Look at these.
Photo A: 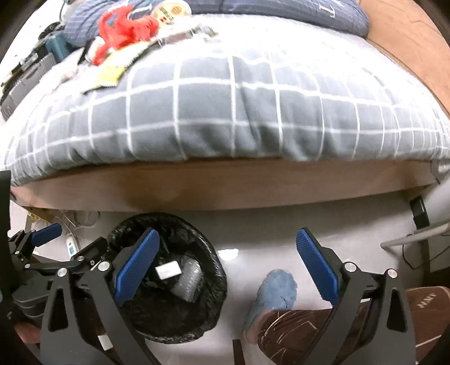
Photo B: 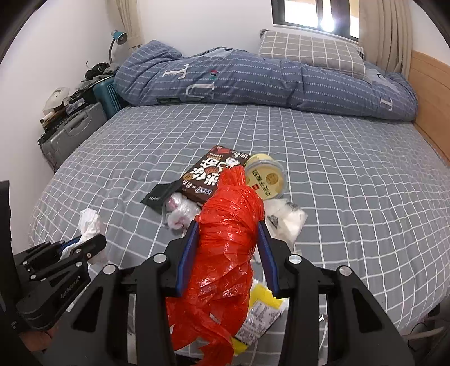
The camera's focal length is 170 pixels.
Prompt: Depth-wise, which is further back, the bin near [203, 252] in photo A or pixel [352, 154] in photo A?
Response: bin near [203, 252] in photo A

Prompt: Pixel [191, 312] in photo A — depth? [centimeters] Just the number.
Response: 31.9

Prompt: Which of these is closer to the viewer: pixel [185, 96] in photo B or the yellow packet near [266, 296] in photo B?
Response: yellow packet near [266, 296] in photo B

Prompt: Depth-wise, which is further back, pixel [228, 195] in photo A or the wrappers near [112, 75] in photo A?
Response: pixel [228, 195] in photo A

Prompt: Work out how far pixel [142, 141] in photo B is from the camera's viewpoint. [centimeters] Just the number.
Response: 56.7

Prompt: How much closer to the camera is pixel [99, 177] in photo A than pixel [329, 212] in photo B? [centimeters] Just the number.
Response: 9.1

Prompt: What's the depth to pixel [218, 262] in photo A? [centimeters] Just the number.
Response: 29.8

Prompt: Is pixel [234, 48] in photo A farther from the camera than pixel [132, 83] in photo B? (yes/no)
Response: no

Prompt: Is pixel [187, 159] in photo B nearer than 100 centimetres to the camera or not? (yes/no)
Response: yes

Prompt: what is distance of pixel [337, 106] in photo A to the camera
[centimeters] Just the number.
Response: 14.1

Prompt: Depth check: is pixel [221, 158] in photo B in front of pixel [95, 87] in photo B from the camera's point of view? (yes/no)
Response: yes

